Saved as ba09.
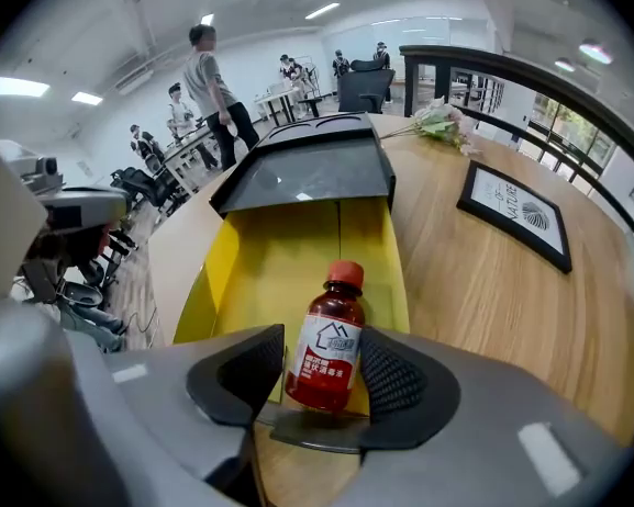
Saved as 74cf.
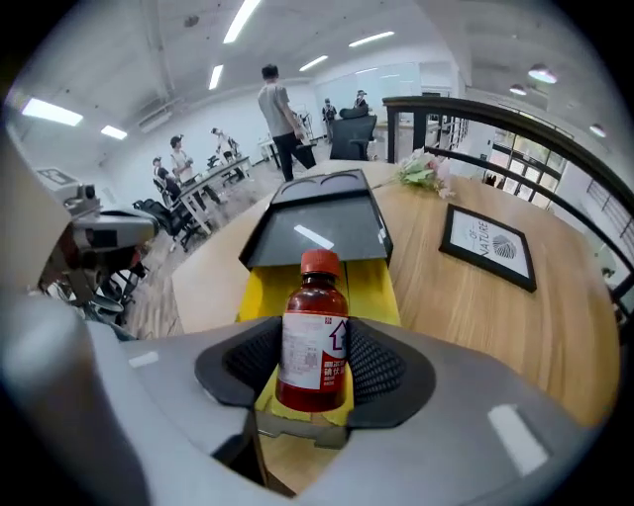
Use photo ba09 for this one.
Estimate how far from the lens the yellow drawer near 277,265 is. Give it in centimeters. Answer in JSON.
{"answer_cm": 19.6}

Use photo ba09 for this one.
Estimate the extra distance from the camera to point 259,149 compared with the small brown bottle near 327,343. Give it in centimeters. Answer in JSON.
{"answer_cm": 15.1}

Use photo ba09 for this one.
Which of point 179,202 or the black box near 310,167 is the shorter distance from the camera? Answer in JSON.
{"answer": "black box near 310,167"}

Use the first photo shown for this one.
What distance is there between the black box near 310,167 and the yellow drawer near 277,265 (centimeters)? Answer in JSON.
{"answer_cm": 12.9}

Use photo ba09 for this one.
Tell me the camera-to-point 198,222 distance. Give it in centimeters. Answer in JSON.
{"answer_cm": 30.7}

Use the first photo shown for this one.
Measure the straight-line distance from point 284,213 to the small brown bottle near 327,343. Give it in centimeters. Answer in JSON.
{"answer_cm": 19.1}

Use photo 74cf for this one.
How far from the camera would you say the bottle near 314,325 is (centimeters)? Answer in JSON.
{"answer_cm": 8.4}

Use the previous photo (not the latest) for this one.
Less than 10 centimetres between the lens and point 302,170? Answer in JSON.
{"answer": false}

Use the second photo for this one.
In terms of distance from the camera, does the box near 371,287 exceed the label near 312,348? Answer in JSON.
{"answer": true}

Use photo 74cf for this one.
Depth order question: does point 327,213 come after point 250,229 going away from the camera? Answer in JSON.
{"answer": false}

